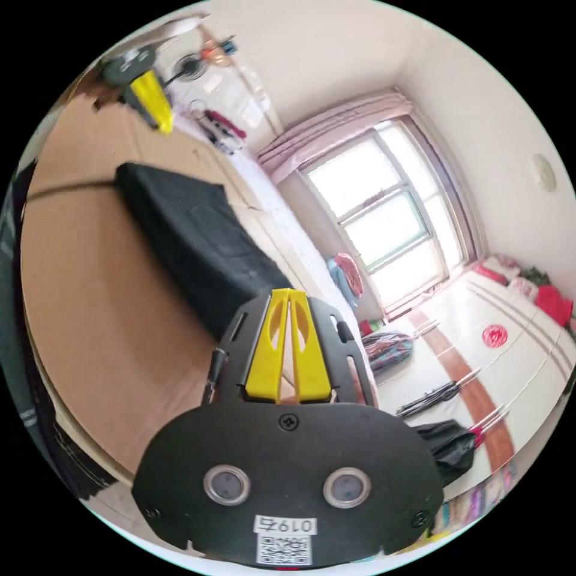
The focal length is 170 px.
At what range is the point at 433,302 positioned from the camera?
343.0 centimetres

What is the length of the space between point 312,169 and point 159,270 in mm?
4792

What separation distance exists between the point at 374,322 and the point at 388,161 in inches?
177.37

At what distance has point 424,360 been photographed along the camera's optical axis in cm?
243.3

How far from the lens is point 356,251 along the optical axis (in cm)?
405.3

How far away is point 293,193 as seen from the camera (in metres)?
3.720

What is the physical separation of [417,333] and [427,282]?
2.233 m

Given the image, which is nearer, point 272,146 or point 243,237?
point 243,237

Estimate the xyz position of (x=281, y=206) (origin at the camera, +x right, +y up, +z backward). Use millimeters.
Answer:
(-81, 1463, -2620)

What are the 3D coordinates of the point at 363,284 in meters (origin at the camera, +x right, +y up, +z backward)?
(2.004, 0.247, -4.122)

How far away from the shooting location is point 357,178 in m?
3.667

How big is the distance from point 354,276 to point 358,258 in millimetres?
1019

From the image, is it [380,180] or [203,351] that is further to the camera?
[380,180]

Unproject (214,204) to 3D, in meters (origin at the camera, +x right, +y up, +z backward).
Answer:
(-0.242, 0.302, -0.497)

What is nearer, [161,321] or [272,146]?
[161,321]

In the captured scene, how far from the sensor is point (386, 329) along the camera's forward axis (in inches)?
142.90

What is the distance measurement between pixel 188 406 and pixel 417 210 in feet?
18.789

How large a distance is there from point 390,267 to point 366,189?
2257 millimetres

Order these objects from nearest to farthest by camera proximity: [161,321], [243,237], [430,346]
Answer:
[161,321]
[243,237]
[430,346]

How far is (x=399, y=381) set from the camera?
8.153ft

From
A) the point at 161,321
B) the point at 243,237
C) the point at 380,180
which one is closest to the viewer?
the point at 161,321

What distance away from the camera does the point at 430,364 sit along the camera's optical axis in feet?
7.492

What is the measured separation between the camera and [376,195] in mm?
3702
